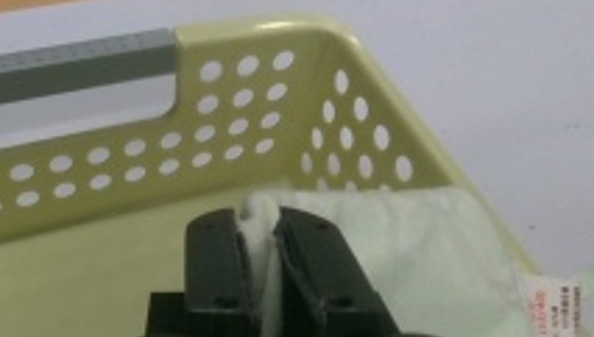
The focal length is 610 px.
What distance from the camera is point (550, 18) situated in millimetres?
430

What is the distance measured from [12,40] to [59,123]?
6.9 cm

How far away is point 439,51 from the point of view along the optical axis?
1.259 ft

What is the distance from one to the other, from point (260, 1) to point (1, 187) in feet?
0.705

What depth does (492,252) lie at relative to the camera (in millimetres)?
135

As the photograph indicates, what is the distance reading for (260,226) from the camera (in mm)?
113

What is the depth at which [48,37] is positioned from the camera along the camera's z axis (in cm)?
32.2

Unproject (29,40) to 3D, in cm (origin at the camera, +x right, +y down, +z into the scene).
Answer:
(-14.5, -7.0, 31.7)

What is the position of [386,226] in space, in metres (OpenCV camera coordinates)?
(0.018, 0.012, 0.130)

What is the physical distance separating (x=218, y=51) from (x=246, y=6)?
0.519 ft

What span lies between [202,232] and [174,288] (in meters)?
0.148

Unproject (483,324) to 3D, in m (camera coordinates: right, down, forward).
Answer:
(0.036, 0.031, 0.125)

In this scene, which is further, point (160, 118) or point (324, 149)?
point (324, 149)

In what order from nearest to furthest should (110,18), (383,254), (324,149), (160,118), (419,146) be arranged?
(383,254)
(419,146)
(160,118)
(324,149)
(110,18)

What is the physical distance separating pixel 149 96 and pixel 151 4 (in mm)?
77

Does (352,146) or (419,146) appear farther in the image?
(352,146)

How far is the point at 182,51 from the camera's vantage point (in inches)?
8.55

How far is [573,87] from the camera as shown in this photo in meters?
0.387

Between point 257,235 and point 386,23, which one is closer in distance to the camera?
point 257,235

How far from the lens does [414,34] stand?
15.34 inches

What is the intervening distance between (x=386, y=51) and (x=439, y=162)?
18.1cm

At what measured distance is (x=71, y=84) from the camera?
8.00 inches

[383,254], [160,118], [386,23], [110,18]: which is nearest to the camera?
[383,254]
